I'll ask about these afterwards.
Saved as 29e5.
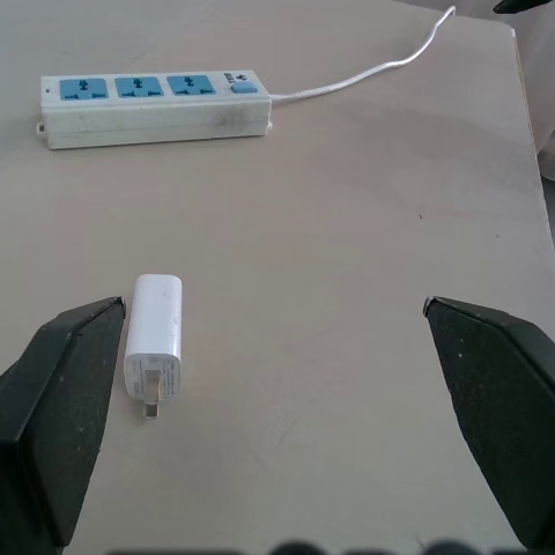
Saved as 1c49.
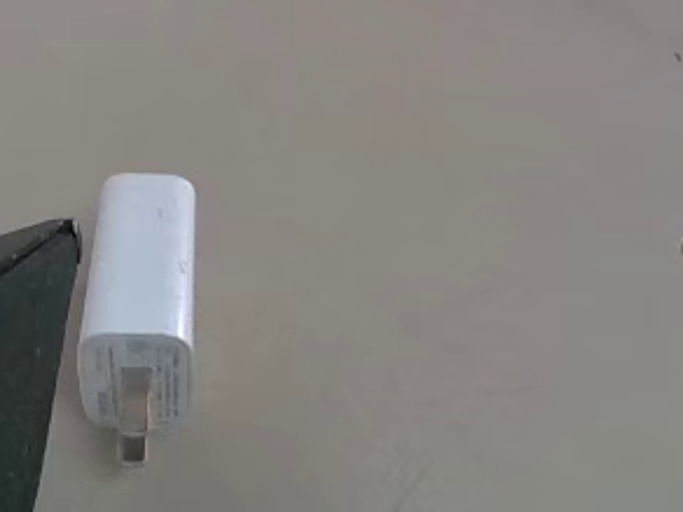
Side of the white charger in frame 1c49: left.
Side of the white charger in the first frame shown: left.
